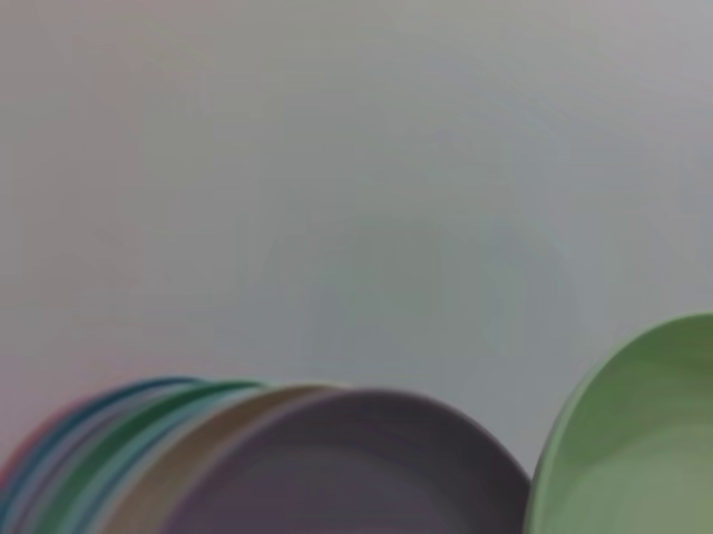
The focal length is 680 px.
The spot at (322, 292) is at a depth of 15 inches.
Of the spot at (318, 110) and the spot at (556, 23), the one sitting further away is the spot at (556, 23).
The spot at (316, 40) lies at roughly 16 inches from the camera.
The distance between the lens and the spot at (570, 115) is 17 inches.
From where the picture was taken, the spot at (515, 389) is about 16 inches away.
The camera sees the spot at (368, 18) at a depth of 16 inches.
